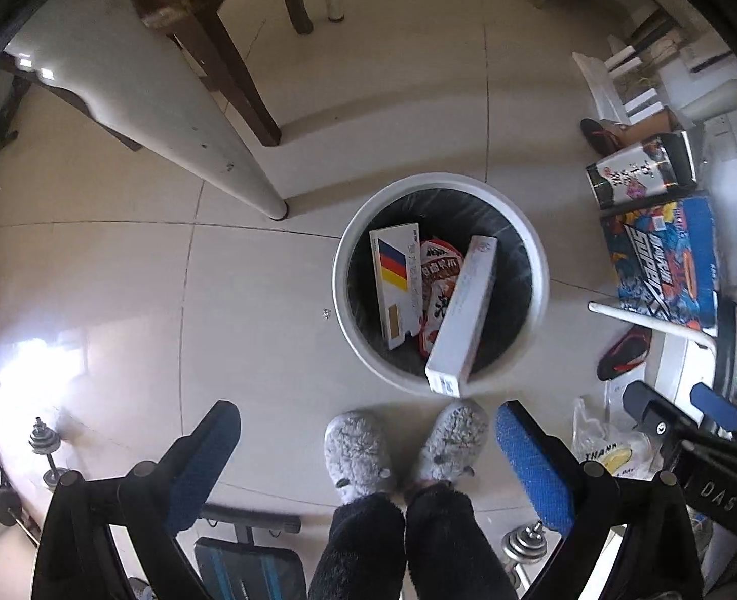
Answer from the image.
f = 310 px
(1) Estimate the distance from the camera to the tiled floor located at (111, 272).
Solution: 22 inches
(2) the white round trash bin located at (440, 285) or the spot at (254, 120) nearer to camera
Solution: The white round trash bin located at (440, 285)
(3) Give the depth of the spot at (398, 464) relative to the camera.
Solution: 24 inches
